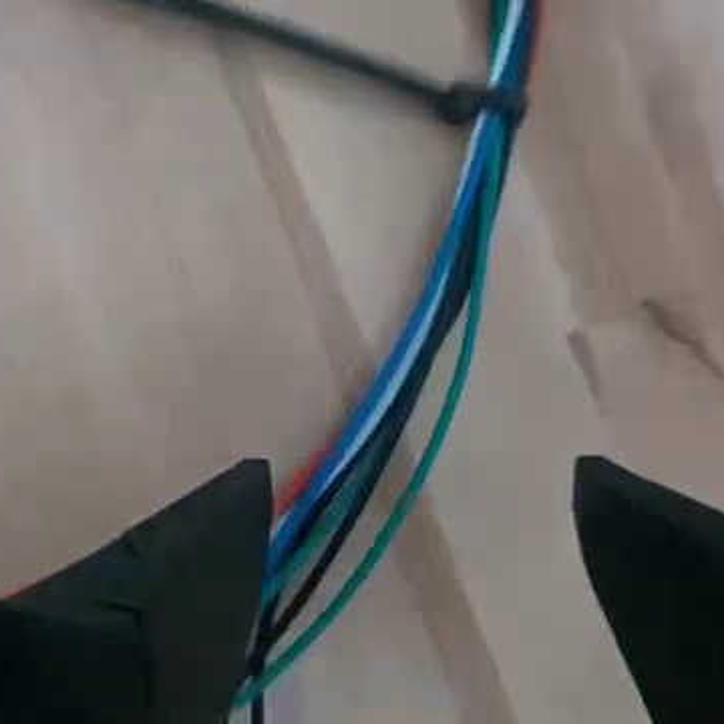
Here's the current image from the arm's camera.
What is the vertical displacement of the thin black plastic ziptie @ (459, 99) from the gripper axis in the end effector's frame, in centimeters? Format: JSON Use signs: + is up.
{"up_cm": 6.0}
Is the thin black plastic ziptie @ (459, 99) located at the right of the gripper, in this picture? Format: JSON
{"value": true}
